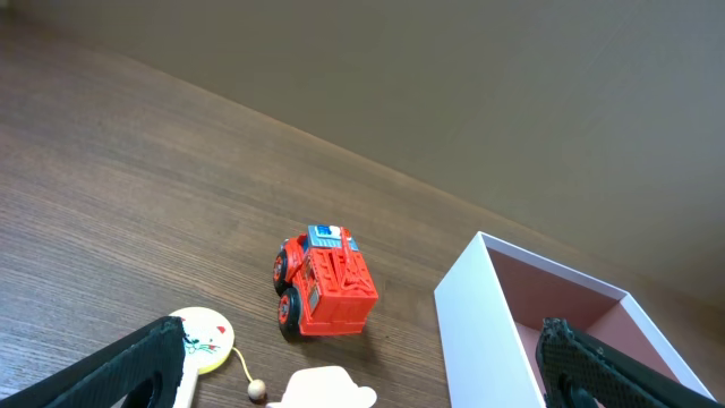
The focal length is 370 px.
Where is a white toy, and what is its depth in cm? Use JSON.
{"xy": [321, 387], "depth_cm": 22.0}
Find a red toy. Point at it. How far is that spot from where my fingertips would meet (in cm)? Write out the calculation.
Where the fingertips would meet: at (360, 335), depth ≈ 9.5 cm
Red toy: at (323, 281), depth ≈ 25.7 cm
Ahead = object depth − fingertip depth = 25.7 − 9.5 = 16.2 cm
Right of the fingertips ≈ -2.7 cm
Down from the fingertips ≈ 2.0 cm
Total distance = √(ahead² + right² + down²) = √(16.2² + (-2.7)² + 2.0²) = 16.5 cm
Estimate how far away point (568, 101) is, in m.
0.56
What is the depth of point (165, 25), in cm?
54.5
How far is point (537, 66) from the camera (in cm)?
53.2
